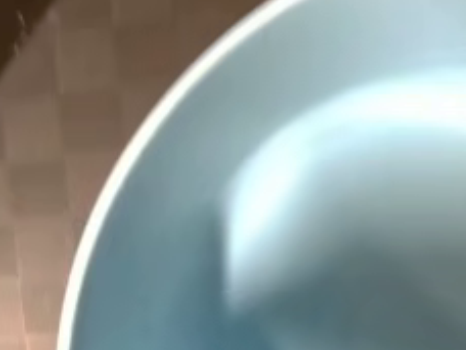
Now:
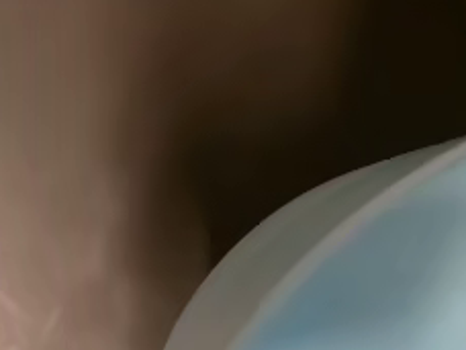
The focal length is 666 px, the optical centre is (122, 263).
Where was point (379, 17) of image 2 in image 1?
out of view
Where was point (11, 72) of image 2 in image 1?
hidden
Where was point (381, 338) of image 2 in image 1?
out of view
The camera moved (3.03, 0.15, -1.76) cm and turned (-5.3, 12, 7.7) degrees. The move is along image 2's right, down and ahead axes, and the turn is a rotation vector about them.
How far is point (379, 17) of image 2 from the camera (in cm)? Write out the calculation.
Match in image 1: out of view, so can't triangulate
Depth ≈ 14.5 cm
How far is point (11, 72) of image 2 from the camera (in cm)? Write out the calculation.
Match in image 1: hidden, so can't triangulate
Depth ≈ 14.4 cm
